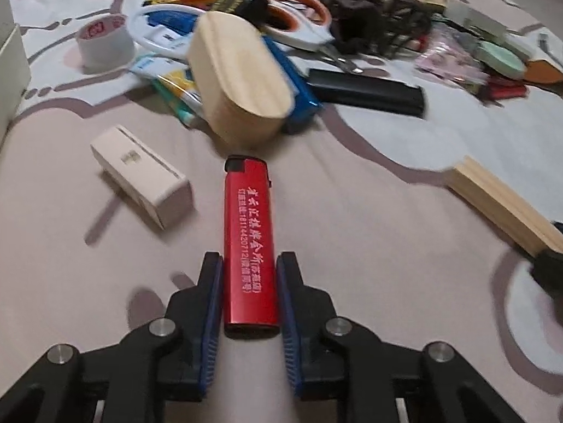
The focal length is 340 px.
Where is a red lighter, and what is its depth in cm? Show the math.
Location: (248, 262)
Edges: (224, 246), (273, 246)
Apparent size = 273 - 224 = 49 px
True size ≈ 1.8 cm
Depth = focal length · true size / apparent size = 340 · 1.8 / 49 = 12.5 cm
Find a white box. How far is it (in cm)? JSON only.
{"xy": [148, 179], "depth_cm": 13.2}
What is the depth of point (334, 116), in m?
0.181
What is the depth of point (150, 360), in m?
0.067
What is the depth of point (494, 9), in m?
0.339
